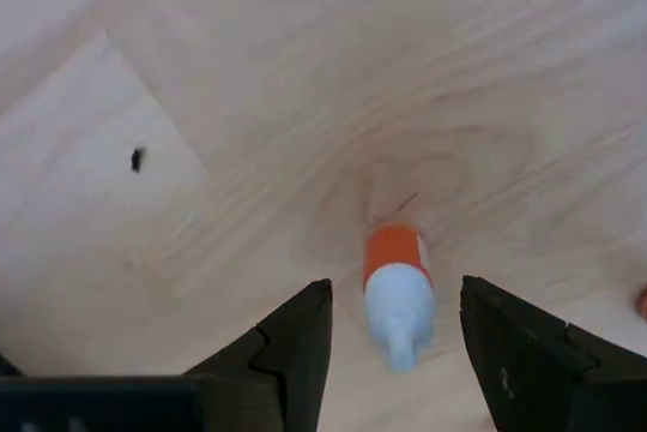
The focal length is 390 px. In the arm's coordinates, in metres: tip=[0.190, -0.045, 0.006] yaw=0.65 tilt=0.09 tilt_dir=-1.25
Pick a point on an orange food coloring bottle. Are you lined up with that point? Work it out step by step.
Orange food coloring bottle: pixel (397, 288)
Going straight down, the gripper lands at: (392, 287)
Offset right in the picture ≈ 0.000 m
Offset up in the picture ≈ 0.007 m
Picture right, in the arm's axes = (cos(yaw), sin(yaw)) = (cos(0.65), sin(0.65)) = (0.796, 0.605)
Picture up, in the arm's axes = (-sin(yaw), cos(yaw)) = (-0.605, 0.796)
Move = offset right × picture right + offset up × picture up = 0.000 × (0.796, 0.605) + 0.007 × (-0.605, 0.796) = (-0.004, 0.006) m
Goal = tip + move = (0.190, -0.045) + (-0.004, 0.006) = (0.186, -0.039) m
Distance to move = √((-0.004)² + 0.006²) = 0.007 m
Lined up (within 0.02 m)? 0.007 < 0.02, so yes
